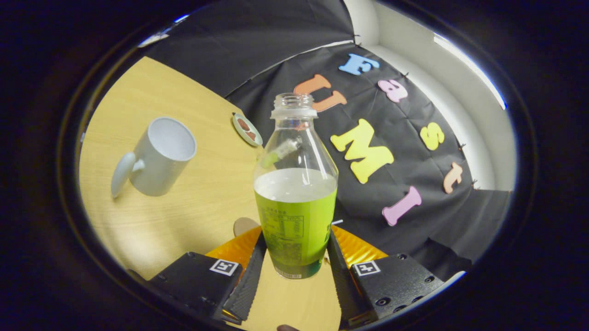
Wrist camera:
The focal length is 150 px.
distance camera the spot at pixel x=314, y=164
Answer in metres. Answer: Roughly 0.096 m from the viewpoint.
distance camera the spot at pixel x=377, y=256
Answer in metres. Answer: Roughly 0.077 m from the viewpoint.
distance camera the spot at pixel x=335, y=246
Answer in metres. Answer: Roughly 0.103 m from the viewpoint.
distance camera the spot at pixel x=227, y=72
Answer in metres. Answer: Roughly 0.708 m from the viewpoint.
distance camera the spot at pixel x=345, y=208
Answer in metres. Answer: Roughly 0.775 m from the viewpoint.
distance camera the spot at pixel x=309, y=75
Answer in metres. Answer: Roughly 0.856 m from the viewpoint.
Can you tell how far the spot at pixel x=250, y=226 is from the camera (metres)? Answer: Somewhere near 0.321 m.
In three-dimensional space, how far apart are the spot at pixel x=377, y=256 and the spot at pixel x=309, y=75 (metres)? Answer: approx 1.145 m
